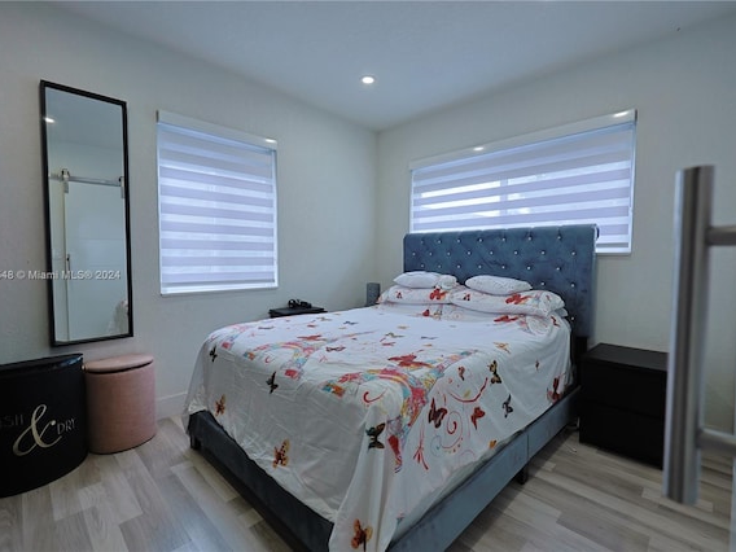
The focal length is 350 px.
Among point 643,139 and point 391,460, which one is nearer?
point 391,460

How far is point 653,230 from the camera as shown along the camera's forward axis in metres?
2.41

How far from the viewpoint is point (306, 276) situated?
351 cm

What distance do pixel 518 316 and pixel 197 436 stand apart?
7.24 feet

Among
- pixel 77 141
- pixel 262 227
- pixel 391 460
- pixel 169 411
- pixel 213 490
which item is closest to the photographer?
pixel 391 460

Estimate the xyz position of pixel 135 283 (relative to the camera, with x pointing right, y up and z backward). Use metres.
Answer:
(-1.63, -0.05, -2.47)

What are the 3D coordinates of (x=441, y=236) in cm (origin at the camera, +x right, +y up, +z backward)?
(71, 38, -341)

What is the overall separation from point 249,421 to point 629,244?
9.04 ft

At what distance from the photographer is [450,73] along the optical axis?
111 inches

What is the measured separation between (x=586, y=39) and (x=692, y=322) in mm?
2840

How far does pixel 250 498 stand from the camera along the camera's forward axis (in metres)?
1.72

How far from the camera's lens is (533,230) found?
2849 mm

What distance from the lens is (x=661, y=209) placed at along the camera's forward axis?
7.80 ft

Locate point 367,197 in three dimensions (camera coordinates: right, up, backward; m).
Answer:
(-0.01, 0.91, -4.08)

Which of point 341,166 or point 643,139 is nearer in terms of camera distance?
point 643,139

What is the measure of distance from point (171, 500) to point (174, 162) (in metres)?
2.25

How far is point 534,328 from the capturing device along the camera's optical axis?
2254mm

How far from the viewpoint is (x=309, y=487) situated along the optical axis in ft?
4.24

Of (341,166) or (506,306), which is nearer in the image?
(506,306)

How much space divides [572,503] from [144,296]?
9.43 ft

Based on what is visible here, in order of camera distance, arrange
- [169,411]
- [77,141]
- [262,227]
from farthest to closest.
[262,227], [169,411], [77,141]

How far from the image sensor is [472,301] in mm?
2735

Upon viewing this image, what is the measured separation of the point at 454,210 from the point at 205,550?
10.2ft
